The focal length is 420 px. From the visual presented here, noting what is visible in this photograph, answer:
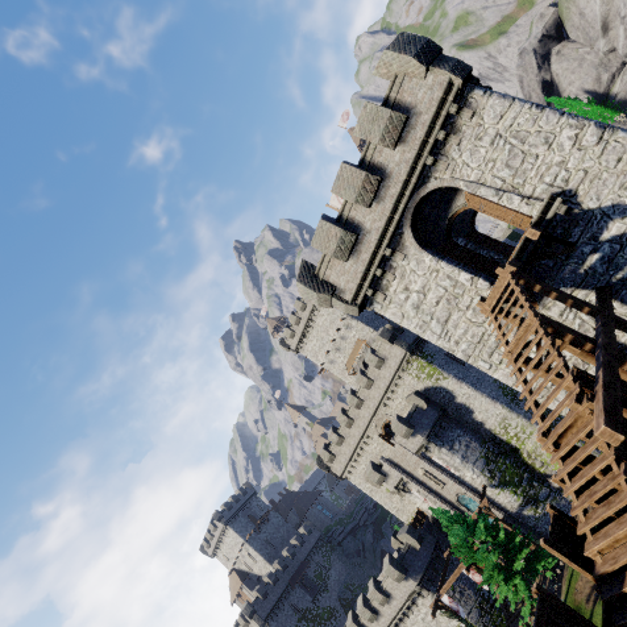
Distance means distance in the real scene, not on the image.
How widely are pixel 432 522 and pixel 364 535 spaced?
126 feet

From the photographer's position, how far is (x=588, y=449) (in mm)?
9441

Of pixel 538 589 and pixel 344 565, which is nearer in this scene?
pixel 538 589

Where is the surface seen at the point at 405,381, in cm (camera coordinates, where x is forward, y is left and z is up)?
(4867, -1025, -731)

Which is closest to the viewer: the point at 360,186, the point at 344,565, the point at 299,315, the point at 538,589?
the point at 538,589

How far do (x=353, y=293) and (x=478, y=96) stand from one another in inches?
358

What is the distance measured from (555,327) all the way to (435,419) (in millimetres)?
36021

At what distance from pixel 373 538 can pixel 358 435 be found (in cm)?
4145

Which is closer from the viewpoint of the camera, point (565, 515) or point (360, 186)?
point (565, 515)

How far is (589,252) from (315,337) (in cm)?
5151

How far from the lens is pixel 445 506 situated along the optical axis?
45579mm

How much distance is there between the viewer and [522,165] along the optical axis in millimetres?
15365

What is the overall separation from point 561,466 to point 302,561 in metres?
78.5

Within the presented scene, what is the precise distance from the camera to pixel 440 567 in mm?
45627

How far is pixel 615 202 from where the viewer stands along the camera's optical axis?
1445 centimetres

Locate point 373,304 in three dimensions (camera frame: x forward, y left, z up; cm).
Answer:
(1935, -273, 49)

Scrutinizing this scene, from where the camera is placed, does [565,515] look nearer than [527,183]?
Yes

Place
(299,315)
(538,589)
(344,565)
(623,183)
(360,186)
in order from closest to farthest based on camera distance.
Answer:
(538,589) → (623,183) → (360,186) → (299,315) → (344,565)

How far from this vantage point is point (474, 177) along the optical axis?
16.2 metres

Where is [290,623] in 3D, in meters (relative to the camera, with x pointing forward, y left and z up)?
(69.00, 3.62, -47.30)

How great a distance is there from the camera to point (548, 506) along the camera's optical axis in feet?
33.8

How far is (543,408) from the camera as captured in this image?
1095cm

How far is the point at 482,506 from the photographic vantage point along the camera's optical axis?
40.9 m
